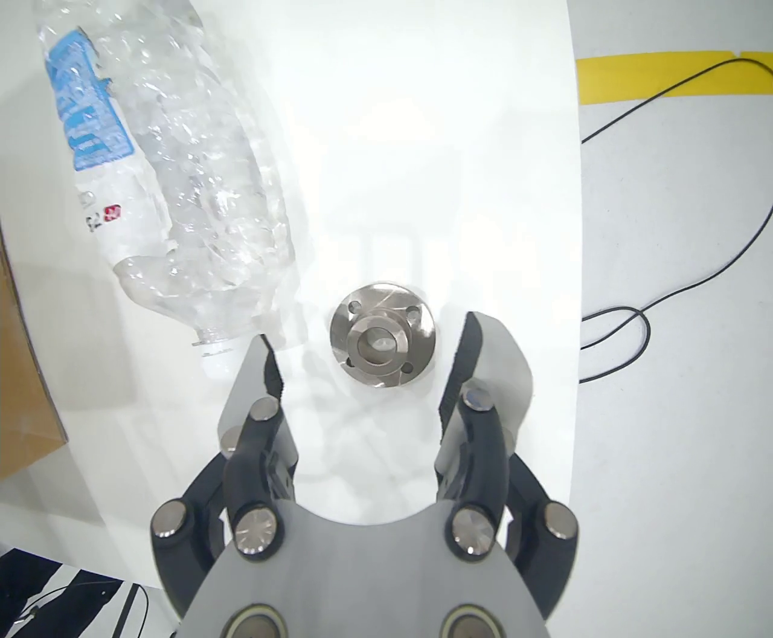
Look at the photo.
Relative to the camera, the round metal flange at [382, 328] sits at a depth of 15.4 cm.
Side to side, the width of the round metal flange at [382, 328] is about 5.6 cm.
